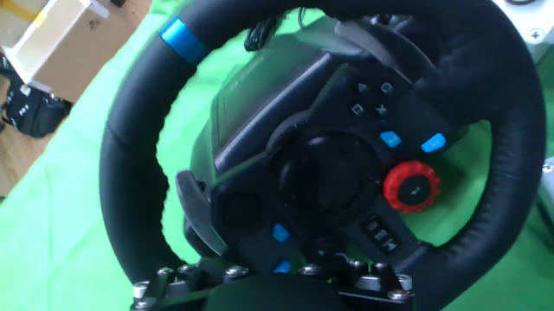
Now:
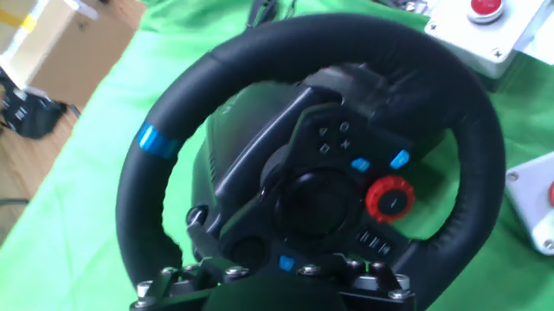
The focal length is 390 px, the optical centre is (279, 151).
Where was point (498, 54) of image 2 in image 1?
[535, 35]
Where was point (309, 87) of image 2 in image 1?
[328, 54]
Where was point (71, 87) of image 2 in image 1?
[76, 85]
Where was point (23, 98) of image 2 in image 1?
[27, 93]
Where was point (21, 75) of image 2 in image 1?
[27, 69]
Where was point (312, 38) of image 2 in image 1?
out of view
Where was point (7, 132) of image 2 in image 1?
[8, 128]
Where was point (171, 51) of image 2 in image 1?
hidden
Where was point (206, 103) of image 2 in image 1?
[217, 30]
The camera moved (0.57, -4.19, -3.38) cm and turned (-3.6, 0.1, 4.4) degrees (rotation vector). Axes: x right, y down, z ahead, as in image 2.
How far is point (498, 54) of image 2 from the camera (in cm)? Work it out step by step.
Match in image 1: (535, 35)
Lens distortion: small
With the camera's turn undone = (535, 35) rotated by (3.6, -0.1, -4.4) degrees = (529, -12)
Parallax in y = -12 - 54 = -66 px
Pixels from centre = -12 - 151 = -163 px
Depth = (focal length * move down - pixels from centre * move ahead) / parallax = (390 * (-4.19) - (-163) * (-3.38)) / (-66) = (-1634.1 - 550.94) / (-66) = -2185.04 / (-66) = 33.1 cm
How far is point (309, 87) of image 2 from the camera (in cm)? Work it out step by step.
Match in image 1: (328, 54)
Lens distortion: small
With the camera's turn undone = (328, 54) rotated by (3.6, -0.1, -4.4) degrees = (320, 24)
Parallax in y = 24 - 87 = -63 px
Pixels from centre = 24 - 151 = -127 px
Depth = (focal length * move down - pixels from centre * move ahead) / parallax = (390 * (-4.19) - (-127) * (-3.38)) / (-63) = (-1634.1 - 429.26) / (-63) = -2063.36 / (-63) = 32.8 cm
